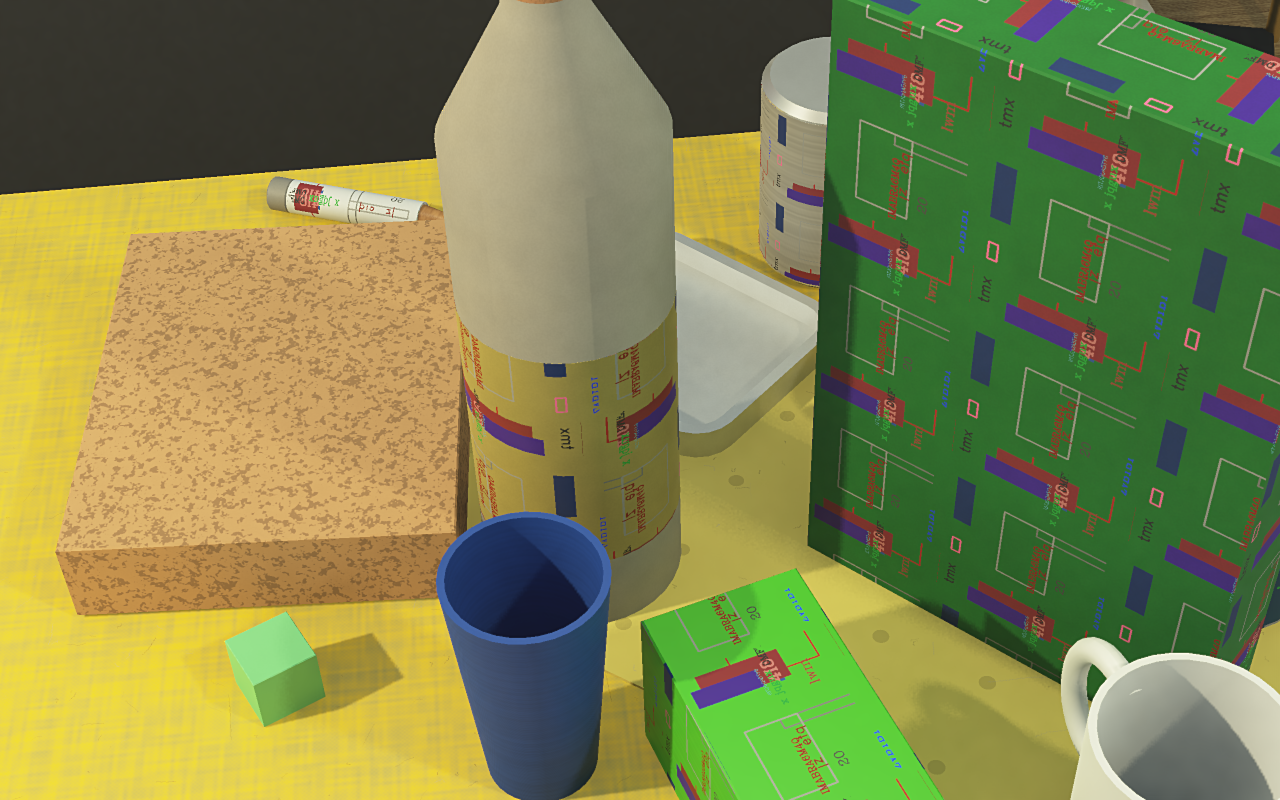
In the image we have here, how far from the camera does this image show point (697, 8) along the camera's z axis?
1.328 m

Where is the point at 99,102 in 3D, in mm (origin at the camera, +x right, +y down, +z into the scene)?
(-369, -203, 1331)

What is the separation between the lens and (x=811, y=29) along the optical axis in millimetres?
1349

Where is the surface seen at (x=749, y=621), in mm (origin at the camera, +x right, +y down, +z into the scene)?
(42, 85, 750)

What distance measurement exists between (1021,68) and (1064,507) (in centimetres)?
19.0

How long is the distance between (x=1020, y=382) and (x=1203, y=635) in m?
0.121

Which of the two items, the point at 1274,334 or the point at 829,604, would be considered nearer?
the point at 1274,334

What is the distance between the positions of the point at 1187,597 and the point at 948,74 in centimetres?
22.3

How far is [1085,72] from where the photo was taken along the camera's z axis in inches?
25.14

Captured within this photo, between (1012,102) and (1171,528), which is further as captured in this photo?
(1171,528)

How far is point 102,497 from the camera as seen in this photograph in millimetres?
851

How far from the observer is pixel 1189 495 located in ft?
2.313

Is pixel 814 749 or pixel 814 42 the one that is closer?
pixel 814 749

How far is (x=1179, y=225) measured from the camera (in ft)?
2.094

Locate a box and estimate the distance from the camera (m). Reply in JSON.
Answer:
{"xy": [272, 423], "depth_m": 0.881}

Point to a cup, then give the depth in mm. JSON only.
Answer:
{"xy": [538, 676], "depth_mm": 715}

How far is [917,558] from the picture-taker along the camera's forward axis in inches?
32.65

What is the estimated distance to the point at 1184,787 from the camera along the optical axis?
75.4cm

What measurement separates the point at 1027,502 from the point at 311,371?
1.117 feet
